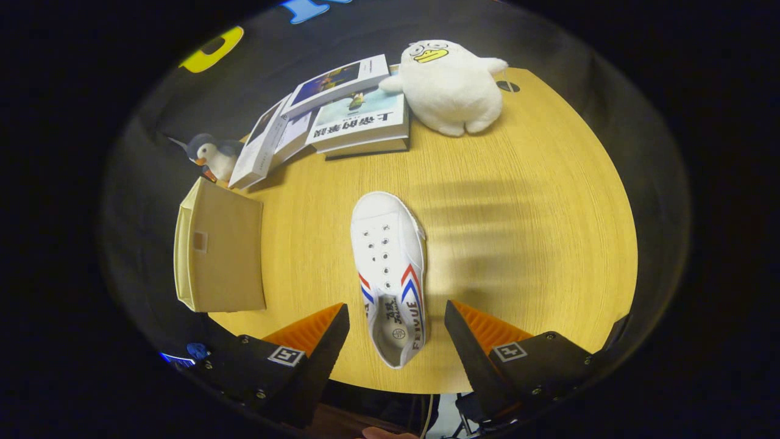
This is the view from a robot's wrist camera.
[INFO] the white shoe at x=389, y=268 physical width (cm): 7.8
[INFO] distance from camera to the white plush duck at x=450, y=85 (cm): 18.8
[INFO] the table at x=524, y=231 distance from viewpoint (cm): 23.0
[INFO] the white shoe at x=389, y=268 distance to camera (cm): 21.7
